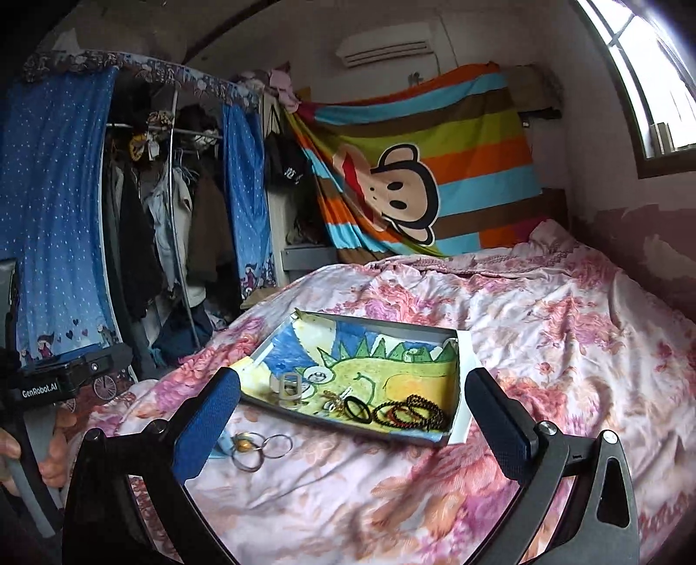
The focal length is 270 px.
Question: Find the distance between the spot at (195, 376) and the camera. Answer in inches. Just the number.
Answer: 18.3

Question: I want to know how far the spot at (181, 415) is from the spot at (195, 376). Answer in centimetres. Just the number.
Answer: 49.2

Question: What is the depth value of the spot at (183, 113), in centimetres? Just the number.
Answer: 101.8

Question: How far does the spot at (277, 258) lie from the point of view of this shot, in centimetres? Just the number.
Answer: 159.9

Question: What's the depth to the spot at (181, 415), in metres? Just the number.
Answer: 0.068

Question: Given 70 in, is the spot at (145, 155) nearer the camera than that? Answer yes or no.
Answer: yes

